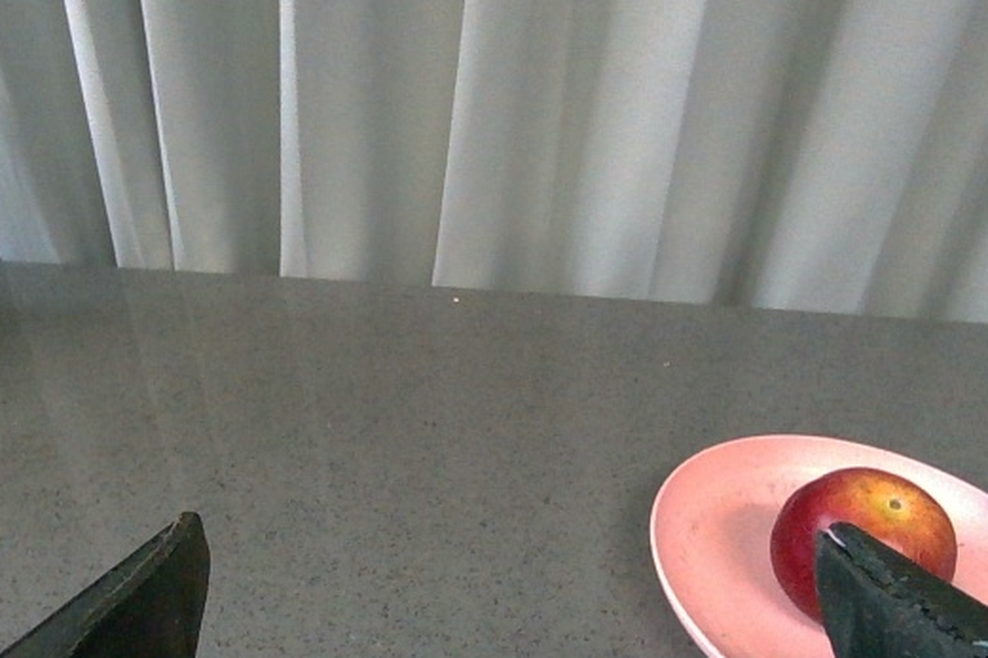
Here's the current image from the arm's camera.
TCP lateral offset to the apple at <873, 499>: Right 0.203 m
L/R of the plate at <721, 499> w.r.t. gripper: Right
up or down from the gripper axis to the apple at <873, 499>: Down
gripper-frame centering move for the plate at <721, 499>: Right 0.168 m; down 0.223 m
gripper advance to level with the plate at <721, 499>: 0.290 m
